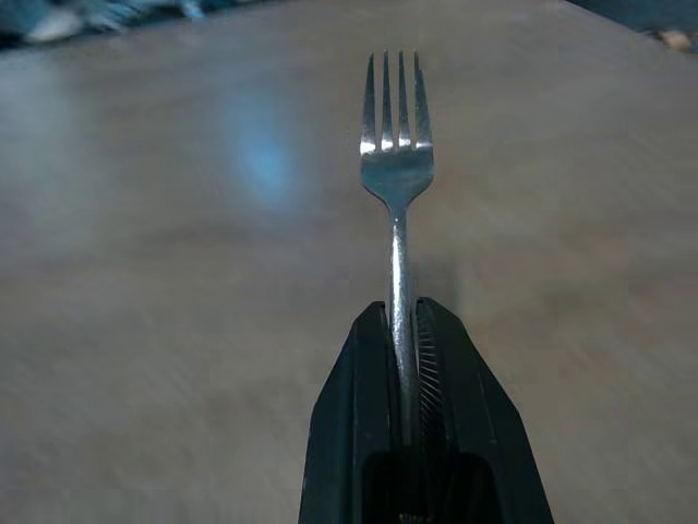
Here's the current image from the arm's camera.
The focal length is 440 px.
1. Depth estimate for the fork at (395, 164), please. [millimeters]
132 mm, roughly.
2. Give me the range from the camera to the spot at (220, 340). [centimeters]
About 15.0 cm.
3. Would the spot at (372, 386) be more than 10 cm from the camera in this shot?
no
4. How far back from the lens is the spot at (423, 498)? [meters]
Roughly 0.077 m.
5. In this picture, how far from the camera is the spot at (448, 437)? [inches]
Looks like 2.6 in.
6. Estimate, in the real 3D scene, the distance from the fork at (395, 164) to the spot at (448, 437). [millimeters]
My estimate is 86 mm.
